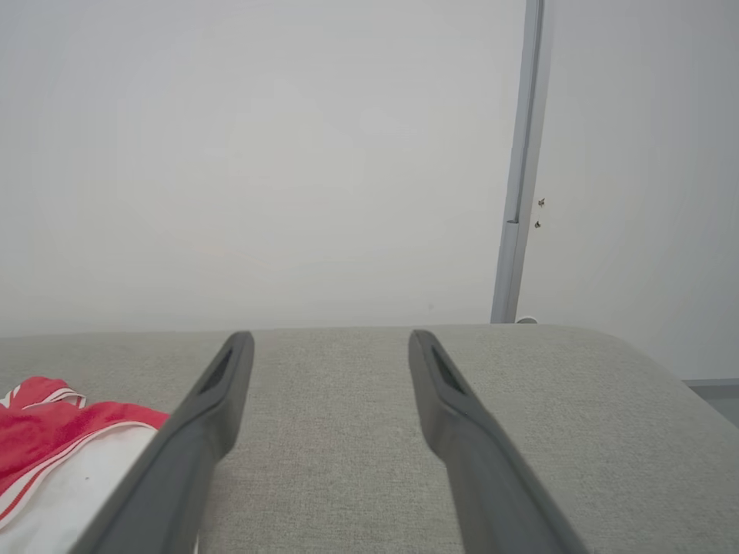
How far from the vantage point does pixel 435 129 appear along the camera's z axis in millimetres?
568

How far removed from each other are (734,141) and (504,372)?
0.581 metres

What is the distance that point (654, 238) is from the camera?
2.275 feet

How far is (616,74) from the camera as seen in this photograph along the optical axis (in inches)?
23.33

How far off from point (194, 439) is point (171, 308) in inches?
25.39

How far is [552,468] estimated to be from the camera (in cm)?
29.7

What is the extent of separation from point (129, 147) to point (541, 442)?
2.052 feet

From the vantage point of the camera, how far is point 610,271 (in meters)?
0.710

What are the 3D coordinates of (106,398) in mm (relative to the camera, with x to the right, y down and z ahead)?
(-265, 123, 353)

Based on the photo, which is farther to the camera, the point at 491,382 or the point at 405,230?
the point at 405,230

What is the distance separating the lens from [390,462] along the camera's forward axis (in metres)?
0.293

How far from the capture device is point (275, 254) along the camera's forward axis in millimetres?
616

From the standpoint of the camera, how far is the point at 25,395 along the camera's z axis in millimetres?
317

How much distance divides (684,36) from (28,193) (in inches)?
39.96

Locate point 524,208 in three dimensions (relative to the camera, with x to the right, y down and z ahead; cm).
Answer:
(24.3, -10.8, 63.9)

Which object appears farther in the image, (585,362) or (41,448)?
(585,362)

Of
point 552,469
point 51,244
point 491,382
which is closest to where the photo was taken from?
point 552,469

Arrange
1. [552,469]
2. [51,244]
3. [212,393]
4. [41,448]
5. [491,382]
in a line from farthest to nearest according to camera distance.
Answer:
[51,244], [491,382], [552,469], [41,448], [212,393]

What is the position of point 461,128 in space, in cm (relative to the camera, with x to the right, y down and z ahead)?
(13.1, -21.5, 57.1)

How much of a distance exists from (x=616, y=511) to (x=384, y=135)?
48.8 centimetres

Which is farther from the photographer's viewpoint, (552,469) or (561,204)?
(561,204)

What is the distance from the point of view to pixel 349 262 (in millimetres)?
636

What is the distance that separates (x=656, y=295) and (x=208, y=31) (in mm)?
846
